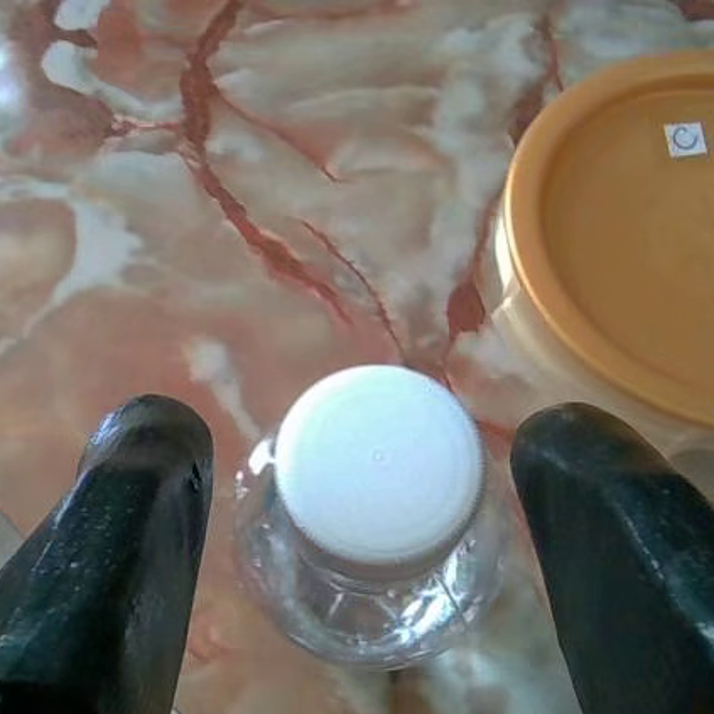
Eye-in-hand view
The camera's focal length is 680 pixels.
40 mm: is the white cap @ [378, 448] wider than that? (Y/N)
N
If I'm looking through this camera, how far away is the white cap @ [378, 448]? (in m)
0.08 m
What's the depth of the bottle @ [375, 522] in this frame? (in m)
0.08 m
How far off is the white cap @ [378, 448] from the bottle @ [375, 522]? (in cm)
1 cm
